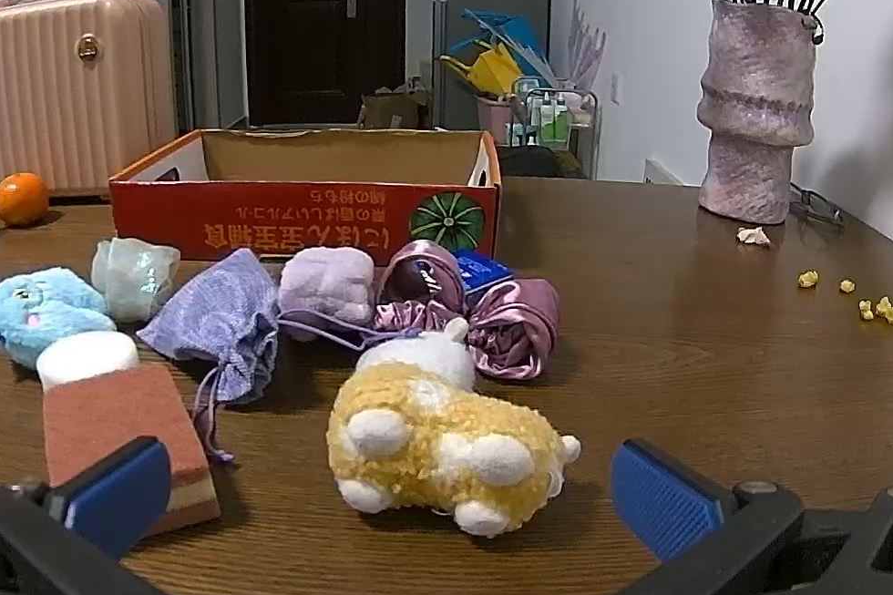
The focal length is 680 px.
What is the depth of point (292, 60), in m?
4.80
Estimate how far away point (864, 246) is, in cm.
61.0
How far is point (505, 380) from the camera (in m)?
0.39
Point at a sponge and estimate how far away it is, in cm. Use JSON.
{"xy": [100, 414], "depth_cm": 29.7}
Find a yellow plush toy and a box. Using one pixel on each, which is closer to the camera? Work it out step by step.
Yellow plush toy: at (409, 434), depth ≈ 26.5 cm
Box: at (211, 191), depth ≈ 52.6 cm
Depths: 26.5 < 52.6
Closer: yellow plush toy
